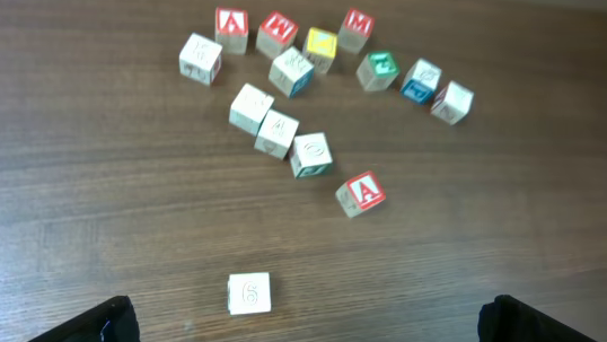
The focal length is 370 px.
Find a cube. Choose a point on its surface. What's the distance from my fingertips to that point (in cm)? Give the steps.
Where the fingertips would meet: at (310, 316), depth ≈ 9.5 cm
Cube: at (252, 103), depth ≈ 33.2 cm
Ahead = object depth - fingertip depth = 33.2 - 9.5 = 23.7 cm
Right of the fingertips ≈ -5.5 cm
Down from the fingertips ≈ -10.9 cm
Total distance = √(ahead² + right² + down²) = √(23.7² + (-5.5)² + (-10.9)²) = 26.7 cm
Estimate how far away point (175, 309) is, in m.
0.289
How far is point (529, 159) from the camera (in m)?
0.441
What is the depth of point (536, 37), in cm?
52.4
